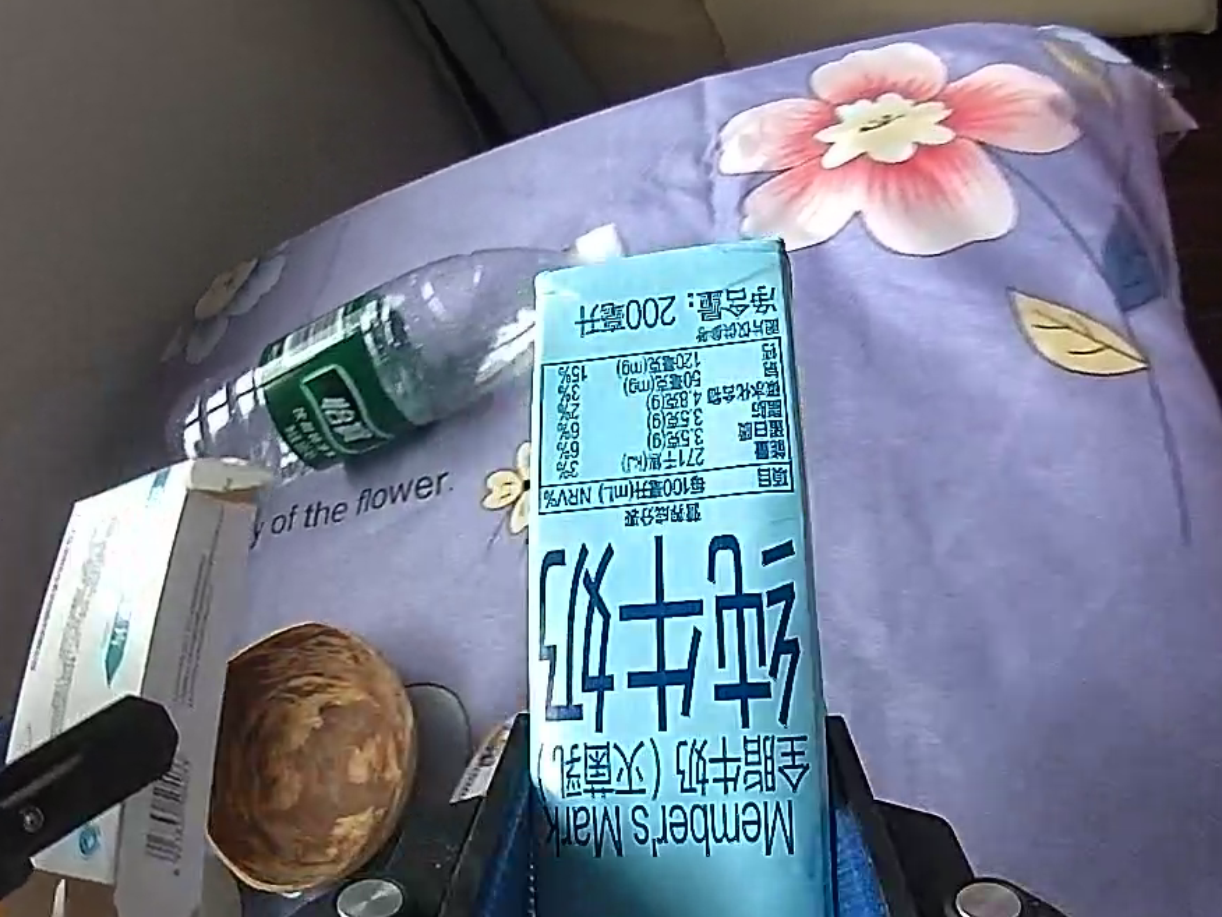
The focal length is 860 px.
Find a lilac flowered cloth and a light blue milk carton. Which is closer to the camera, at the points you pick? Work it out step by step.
Lilac flowered cloth: pixel (1039, 564), depth ~ 24.1 cm
Light blue milk carton: pixel (682, 847), depth ~ 9.8 cm
Compare the depths: 9.8 < 24.1
Answer: light blue milk carton
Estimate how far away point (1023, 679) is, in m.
0.229
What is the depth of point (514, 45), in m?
0.910
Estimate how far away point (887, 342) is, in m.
0.294
